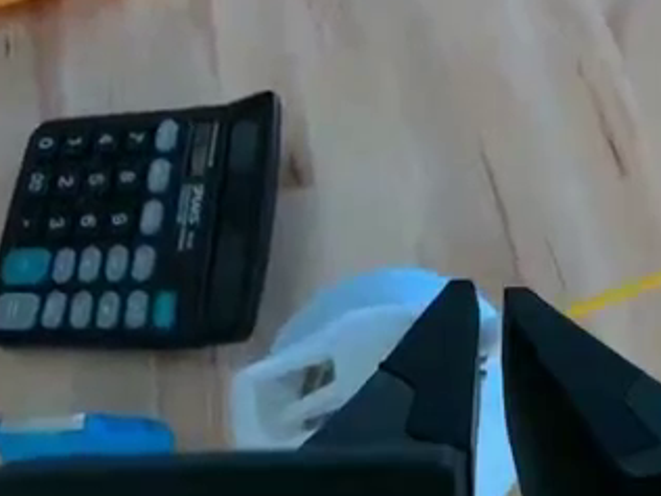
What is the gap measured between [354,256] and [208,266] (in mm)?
70

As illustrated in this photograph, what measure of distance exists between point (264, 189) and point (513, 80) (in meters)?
0.146

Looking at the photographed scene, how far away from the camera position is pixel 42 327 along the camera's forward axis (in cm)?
33.8

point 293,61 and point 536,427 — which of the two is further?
point 293,61

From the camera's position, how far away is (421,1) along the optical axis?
14.70 inches

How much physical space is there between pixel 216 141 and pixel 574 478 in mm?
292

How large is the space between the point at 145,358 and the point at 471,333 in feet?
0.920

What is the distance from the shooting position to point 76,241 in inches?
13.66

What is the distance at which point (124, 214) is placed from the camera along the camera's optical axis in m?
0.340

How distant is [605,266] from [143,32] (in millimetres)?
285

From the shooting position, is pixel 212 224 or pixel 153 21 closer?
pixel 212 224

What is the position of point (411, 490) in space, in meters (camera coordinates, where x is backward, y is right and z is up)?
(-0.036, 0.004, -0.013)

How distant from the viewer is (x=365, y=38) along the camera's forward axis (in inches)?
14.68

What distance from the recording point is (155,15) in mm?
400

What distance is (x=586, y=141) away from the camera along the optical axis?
333 mm

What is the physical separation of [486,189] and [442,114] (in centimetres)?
4.8

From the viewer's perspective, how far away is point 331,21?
14.94 inches

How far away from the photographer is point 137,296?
1.065ft

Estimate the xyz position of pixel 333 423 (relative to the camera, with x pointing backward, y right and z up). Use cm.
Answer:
(-6.7, 0.1, -1.7)

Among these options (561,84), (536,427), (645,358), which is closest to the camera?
(536,427)

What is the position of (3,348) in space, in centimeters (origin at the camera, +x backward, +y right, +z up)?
(-35.0, -15.1, -4.6)

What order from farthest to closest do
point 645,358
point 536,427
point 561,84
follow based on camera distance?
point 561,84 > point 645,358 > point 536,427
